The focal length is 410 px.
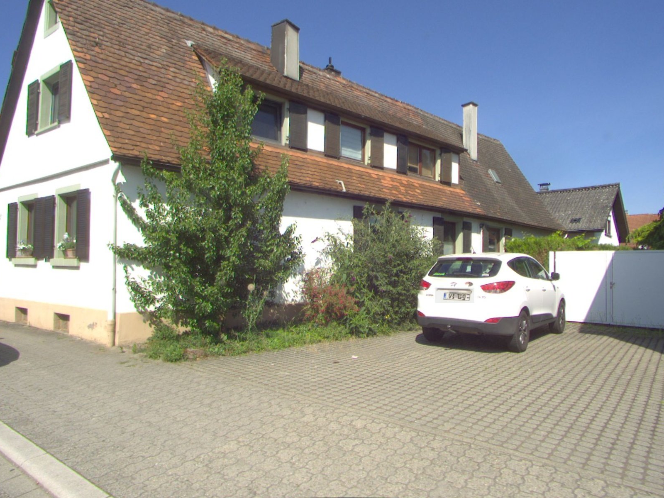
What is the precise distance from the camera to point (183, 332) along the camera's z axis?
7.67 metres

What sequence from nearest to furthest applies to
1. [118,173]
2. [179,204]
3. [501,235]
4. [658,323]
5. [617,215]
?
[179,204] < [118,173] < [658,323] < [501,235] < [617,215]

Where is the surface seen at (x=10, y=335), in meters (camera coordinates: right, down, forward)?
(-6.18, 1.62, 8.08)

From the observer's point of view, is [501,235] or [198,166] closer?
[198,166]

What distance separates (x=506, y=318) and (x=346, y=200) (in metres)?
5.16

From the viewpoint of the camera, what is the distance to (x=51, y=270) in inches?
351

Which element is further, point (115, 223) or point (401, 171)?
point (401, 171)

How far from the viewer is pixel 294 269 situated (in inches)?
296

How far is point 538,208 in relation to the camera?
60.2 feet

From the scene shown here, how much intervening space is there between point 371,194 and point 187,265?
517cm

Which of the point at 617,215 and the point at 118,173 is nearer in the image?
the point at 118,173

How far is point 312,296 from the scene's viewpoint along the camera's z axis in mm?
7992

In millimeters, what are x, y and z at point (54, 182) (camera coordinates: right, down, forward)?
(-5894, -1361, 8960)

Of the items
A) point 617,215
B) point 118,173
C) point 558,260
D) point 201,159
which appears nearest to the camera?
point 118,173

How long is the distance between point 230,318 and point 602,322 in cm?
903

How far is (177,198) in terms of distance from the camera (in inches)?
259

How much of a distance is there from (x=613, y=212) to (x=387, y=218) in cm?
2221

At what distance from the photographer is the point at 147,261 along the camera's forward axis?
742 cm

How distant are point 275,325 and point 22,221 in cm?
672

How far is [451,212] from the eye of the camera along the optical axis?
493 inches

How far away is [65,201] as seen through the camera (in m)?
8.89

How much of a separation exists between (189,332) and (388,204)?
4979mm

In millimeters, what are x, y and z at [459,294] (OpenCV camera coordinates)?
(2151, 744, 6783)
